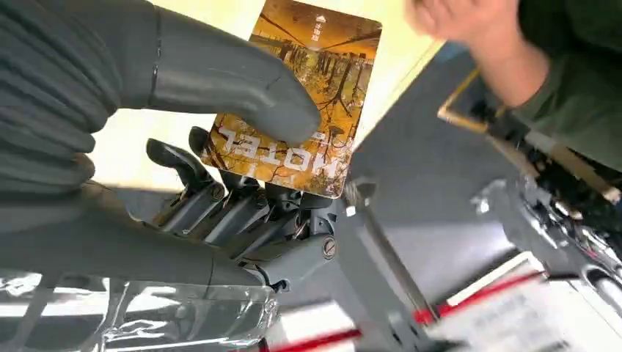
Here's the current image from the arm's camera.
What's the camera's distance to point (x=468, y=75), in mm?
roughly 1740 millimeters
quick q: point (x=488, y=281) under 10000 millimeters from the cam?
yes
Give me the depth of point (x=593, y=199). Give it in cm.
roughly 144.1 centimeters
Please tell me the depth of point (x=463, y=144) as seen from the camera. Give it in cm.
roughly 229.6 centimeters
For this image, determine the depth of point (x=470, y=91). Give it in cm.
roughly 185.5 centimeters
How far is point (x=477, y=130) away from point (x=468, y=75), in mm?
roughly 592 millimeters
